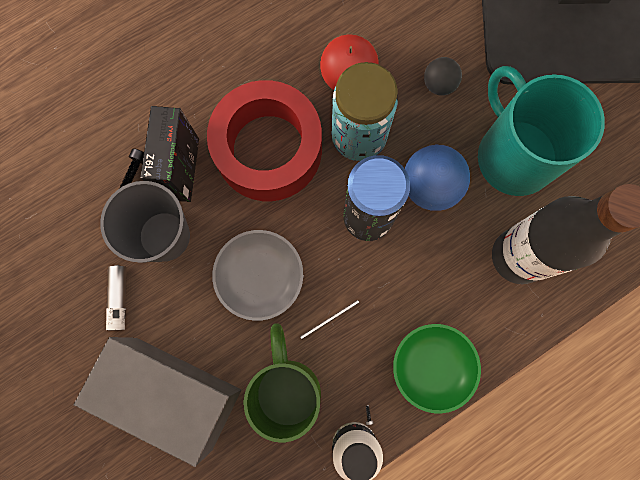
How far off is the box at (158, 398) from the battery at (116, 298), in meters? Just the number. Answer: 0.130
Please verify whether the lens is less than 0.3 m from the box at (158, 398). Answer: No.
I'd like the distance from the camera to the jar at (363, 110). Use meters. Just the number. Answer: 0.532
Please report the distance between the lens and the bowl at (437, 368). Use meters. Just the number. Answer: 0.607
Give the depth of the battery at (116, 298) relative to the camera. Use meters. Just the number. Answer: 0.608
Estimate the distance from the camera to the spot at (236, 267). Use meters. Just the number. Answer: 0.626
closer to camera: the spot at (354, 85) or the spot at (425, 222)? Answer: spot at (354, 85)
